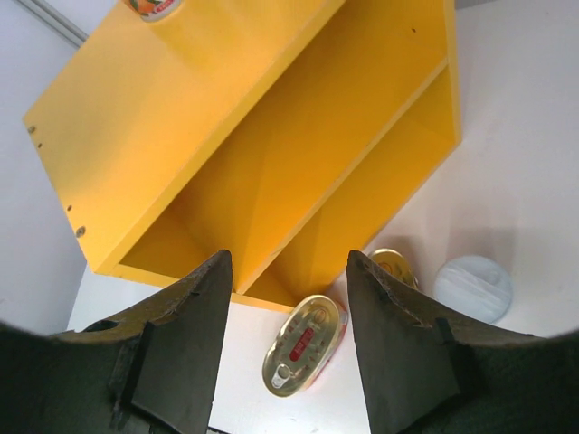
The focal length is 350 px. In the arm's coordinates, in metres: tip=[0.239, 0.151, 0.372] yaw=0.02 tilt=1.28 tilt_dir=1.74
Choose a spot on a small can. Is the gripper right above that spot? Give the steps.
Small can: pixel (308, 339)
Spot straight below the gripper: (410, 317)
Gap right in the picture ≈ -0.130 m
Gap up in the picture ≈ -0.026 m
Picture right, in the arm's axes = (cos(yaw), sin(yaw)) = (cos(0.02), sin(0.02)) = (1.000, 0.020)
Picture up, in the arm's axes = (-sin(yaw), cos(yaw)) = (-0.020, 1.000)
Move = gap right × picture right + gap up × picture up = -0.130 × (1.000, 0.020) + (-0.026) × (-0.020, 1.000) = (-0.129, -0.029) m
Goal = tip + move = (0.239, 0.151) + (-0.129, -0.029) = (0.110, 0.122) m
Distance to move = √((-0.129)² + (-0.029)²) = 0.132 m
Lined up (within 0.02 m)? 0.132 ≥ 0.02, so no
